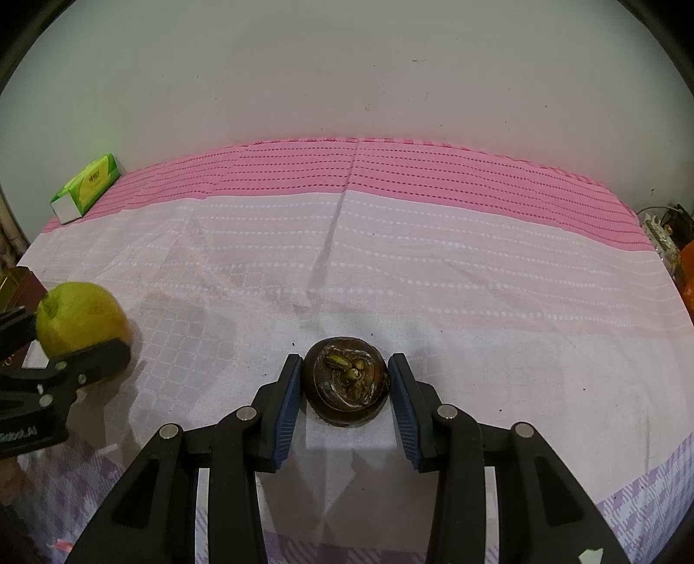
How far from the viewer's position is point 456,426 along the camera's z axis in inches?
2.56

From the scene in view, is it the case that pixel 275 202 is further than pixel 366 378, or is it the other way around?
pixel 275 202

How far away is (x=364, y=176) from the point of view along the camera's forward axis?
0.245m

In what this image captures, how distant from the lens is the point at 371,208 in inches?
8.19

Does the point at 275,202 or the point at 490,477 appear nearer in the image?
the point at 490,477

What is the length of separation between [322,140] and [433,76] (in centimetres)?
16.9

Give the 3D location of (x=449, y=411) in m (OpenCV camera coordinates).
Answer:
(0.032, 0.036, 0.072)

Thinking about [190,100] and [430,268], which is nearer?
[430,268]

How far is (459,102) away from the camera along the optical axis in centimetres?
25.2

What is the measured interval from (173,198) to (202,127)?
149mm

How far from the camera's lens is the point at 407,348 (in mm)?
129

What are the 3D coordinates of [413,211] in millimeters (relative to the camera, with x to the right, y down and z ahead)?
(55, -67, 206)

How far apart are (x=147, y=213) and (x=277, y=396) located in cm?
27.8

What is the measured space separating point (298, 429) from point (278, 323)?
58 mm

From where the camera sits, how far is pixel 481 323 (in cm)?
13.8

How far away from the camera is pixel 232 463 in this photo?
0.051 metres

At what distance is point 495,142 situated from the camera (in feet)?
0.921

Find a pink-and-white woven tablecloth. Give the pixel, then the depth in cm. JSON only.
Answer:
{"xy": [390, 242], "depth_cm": 18.1}
